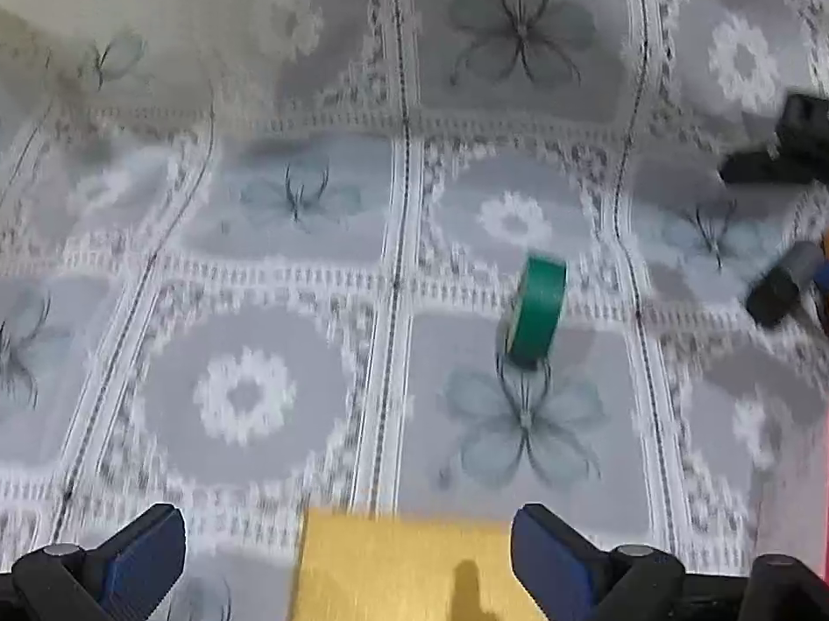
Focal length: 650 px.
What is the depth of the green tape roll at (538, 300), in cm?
29.3
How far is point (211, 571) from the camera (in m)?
0.23
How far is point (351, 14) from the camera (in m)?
0.30
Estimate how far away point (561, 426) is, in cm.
27.6
